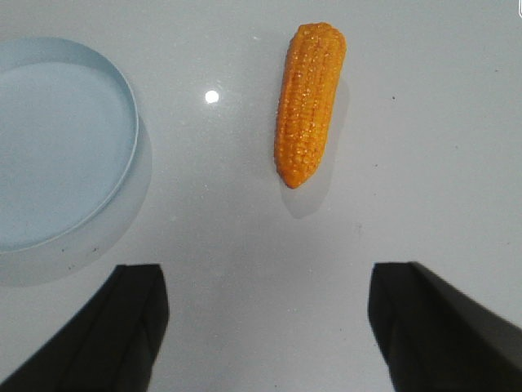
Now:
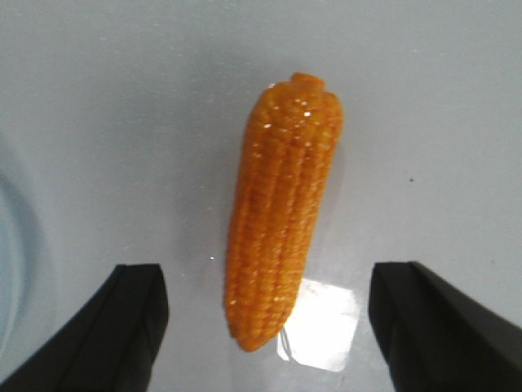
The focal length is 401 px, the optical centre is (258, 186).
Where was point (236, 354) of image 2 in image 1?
[280, 209]
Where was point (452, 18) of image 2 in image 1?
[406, 14]
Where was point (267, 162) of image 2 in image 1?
[303, 56]
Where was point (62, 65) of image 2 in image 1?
[174, 39]
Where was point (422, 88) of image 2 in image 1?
[393, 48]
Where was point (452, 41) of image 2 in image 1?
[408, 25]
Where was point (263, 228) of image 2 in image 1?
[301, 92]
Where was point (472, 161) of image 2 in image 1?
[431, 86]
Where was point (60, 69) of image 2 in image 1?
[173, 40]
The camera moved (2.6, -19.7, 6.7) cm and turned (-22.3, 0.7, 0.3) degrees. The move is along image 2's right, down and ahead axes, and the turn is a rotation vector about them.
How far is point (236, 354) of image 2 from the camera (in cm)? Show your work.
Match in image 1: (280, 209)
Lens distortion: small
Corrected for the turn = (280, 209) rotated by (22.3, -0.7, -0.3) degrees = (276, 48)
Shift in y = 48 - 354 = -306 px
Pixels from centre = 48 - 186 = -138 px
Depth = (focal length * move down - pixels from centre * move ahead) / shift = (401 * (-19.7) - (-138) * 6.7) / (-306) = (-7899.7 - (-924.6)) / (-306) = -6975.1 / (-306) = 22.8 cm
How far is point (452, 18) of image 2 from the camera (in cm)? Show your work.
Match in image 1: (406, 14)
Lens distortion: small
Corrected for the turn = (406, 14) rotated by (22.3, -0.7, -0.3) degrees = (444, -222)
Shift in y = -222 - 18 = -240 px
Pixels from centre = -222 - 186 = -408 px
Depth = (focal length * move down - pixels from centre * move ahead) / shift = (401 * (-19.7) - (-408) * 6.7) / (-240) = (-7899.7 - (-2733.6)) / (-240) = -5166.1 / (-240) = 21.5 cm
